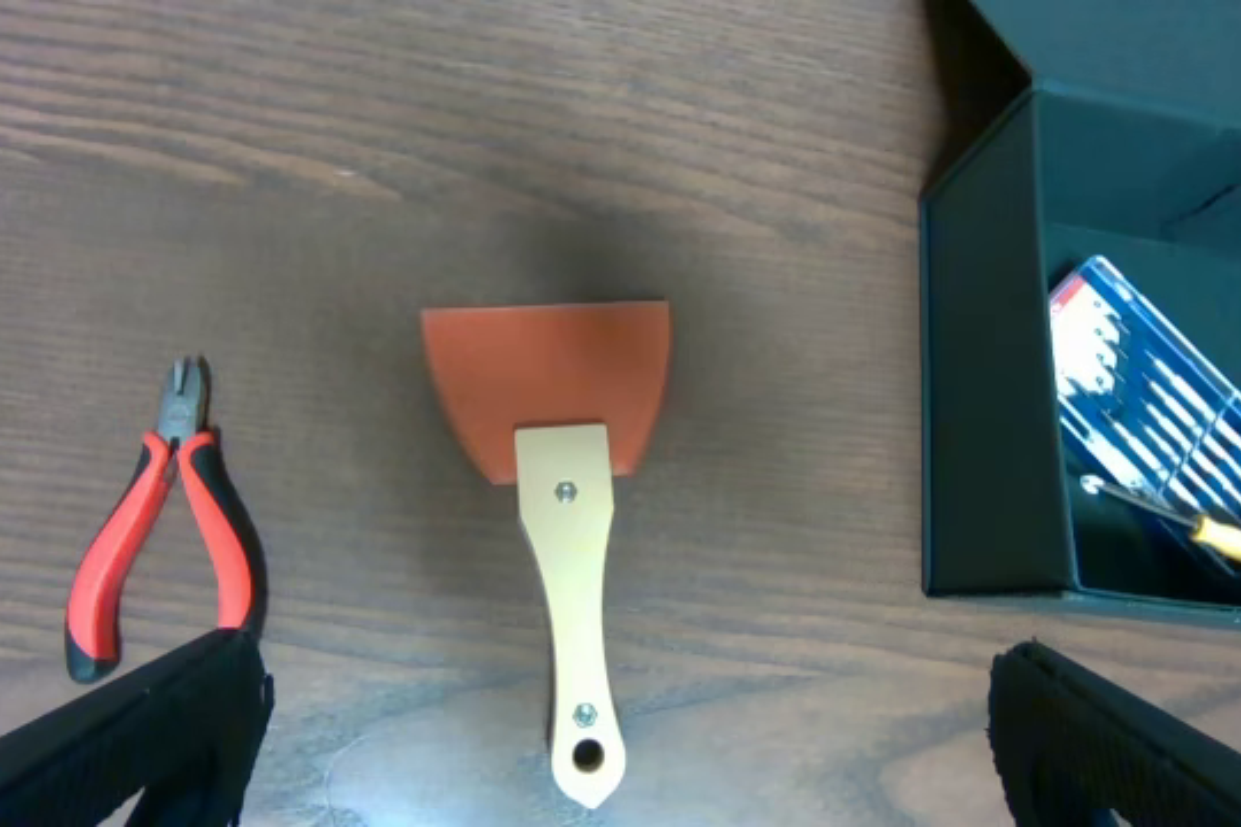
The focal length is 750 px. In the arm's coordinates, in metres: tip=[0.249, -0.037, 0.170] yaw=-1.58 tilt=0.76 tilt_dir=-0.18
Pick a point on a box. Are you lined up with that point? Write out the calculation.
Box: pixel (1166, 157)
Where the gripper would land if it went straight down: (549, 654)
Gap right in the picture ~ 0.232 m
Gap up in the picture ~ 0.190 m
Picture right, in the arm's axes = (cos(yaw), sin(yaw)) = (cos(-1.58), sin(-1.58)) = (-0.009, -1.000)
Picture up, in the arm's axes = (-sin(yaw), cos(yaw)) = (1.000, -0.009)
Move = gap right * picture right + gap up * picture up = 0.232 * (-0.009, -1.000) + 0.190 * (1.000, -0.009) = (0.188, -0.234) m
Goal = tip + move = (0.249, -0.037) + (0.188, -0.234) = (0.437, -0.271) m
Length of the move = sqrt(0.188**2 + (-0.234)**2) = 0.300 m
Lined up (within 0.02 m)? 0.300 >= 0.02, so no
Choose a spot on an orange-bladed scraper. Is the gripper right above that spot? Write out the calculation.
Orange-bladed scraper: pixel (548, 371)
Where the gripper would land if it went straight down: (549, 654)
Gap right in the picture ~ -0.005 m
Gap up in the picture ~ 0.103 m
Picture right, in the arm's axes = (cos(yaw), sin(yaw)) = (cos(-1.58), sin(-1.58)) = (-0.009, -1.000)
Picture up, in the arm's axes = (-sin(yaw), cos(yaw)) = (1.000, -0.009)
Move = gap right * picture right + gap up * picture up = -0.005 * (-0.009, -1.000) + 0.103 * (1.000, -0.009) = (0.103, 0.004) m
Goal = tip + move = (0.249, -0.037) + (0.103, 0.004) = (0.352, -0.033) m
Length of the move = sqrt(0.103**2 + 0.004**2) = 0.103 m
Lined up (within 0.02 m)? 0.103 >= 0.02, so no
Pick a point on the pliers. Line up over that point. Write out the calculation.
Pliers: pixel (180, 437)
Where the gripper would land if it went straight down: (549, 654)
Gap right in the picture ~ -0.131 m
Gap up in the picture ~ 0.070 m
Picture right, in the arm's axes = (cos(yaw), sin(yaw)) = (cos(-1.58), sin(-1.58)) = (-0.009, -1.000)
Picture up, in the arm's axes = (-sin(yaw), cos(yaw)) = (1.000, -0.009)
Move = gap right * picture right + gap up * picture up = -0.131 * (-0.009, -1.000) + 0.070 * (1.000, -0.009) = (0.071, 0.130) m
Goal = tip + move = (0.249, -0.037) + (0.071, 0.130) = (0.320, 0.093) m
Length of the move = sqrt(0.071**2 + 0.130**2) = 0.148 m
Lined up to begin with (within 0.02 m)? 0.148 >= 0.02, so no
